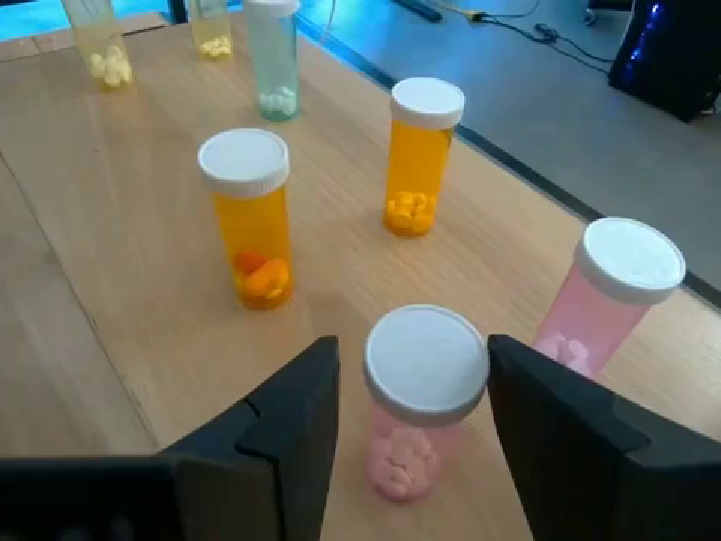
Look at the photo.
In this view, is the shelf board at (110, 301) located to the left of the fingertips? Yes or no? yes
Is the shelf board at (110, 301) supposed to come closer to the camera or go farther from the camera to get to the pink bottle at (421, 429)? closer
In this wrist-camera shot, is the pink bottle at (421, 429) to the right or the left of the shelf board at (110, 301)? right
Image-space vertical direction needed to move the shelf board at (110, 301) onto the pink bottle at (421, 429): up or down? down
